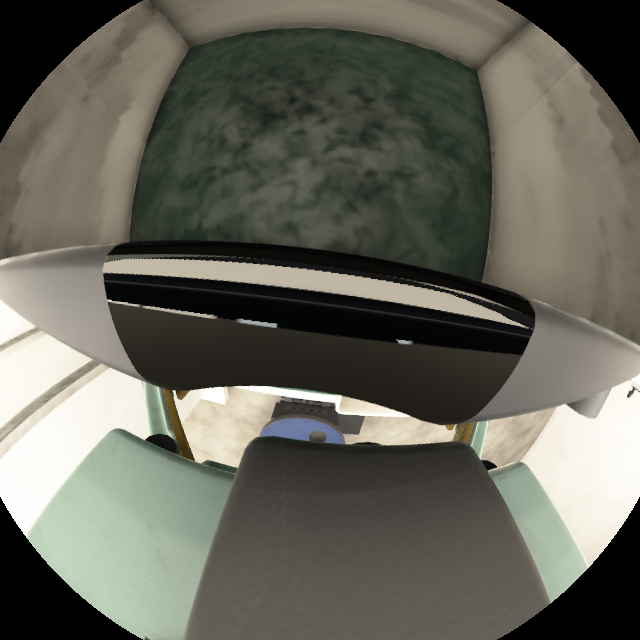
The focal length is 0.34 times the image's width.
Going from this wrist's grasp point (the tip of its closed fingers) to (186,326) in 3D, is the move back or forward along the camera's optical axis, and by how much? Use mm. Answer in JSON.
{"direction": "back", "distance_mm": 176}

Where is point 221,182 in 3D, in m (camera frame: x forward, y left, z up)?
(0.197, 0.110, 0.154)

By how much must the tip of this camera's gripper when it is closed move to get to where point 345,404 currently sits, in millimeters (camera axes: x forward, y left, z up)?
(28, -25, -71)

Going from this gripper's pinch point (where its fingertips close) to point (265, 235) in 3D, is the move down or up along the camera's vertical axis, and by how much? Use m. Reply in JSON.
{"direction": "up", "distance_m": 0.112}

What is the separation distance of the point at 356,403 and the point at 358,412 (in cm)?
1.6

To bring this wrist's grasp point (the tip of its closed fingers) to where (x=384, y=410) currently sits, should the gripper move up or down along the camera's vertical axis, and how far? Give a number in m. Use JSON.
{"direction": "down", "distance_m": 0.079}

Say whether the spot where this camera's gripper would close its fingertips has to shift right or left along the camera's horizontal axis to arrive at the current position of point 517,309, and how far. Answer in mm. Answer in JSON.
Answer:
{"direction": "right", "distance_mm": 159}

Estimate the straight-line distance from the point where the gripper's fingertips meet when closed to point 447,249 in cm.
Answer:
17.6

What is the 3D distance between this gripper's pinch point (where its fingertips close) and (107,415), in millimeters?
719

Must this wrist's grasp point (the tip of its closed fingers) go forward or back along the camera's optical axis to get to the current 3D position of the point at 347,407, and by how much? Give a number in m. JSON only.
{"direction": "forward", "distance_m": 0.023}

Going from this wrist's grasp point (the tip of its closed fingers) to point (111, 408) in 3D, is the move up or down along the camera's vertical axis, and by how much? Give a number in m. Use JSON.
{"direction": "down", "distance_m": 0.247}

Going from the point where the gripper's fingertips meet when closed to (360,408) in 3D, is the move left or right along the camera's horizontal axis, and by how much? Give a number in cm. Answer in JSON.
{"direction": "right", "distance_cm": 4.2}

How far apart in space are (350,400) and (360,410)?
20mm

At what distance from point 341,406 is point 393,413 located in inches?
2.35

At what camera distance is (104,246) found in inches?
0.44

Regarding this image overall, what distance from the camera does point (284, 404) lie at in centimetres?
118.8

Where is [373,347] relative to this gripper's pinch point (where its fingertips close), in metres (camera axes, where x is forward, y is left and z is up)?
(-0.174, -0.004, 0.019)

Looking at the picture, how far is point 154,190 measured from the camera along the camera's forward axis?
195 millimetres

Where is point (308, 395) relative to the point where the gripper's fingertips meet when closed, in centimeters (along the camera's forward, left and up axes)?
(6.9, 1.8, -7.4)

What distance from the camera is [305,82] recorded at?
15.4 centimetres
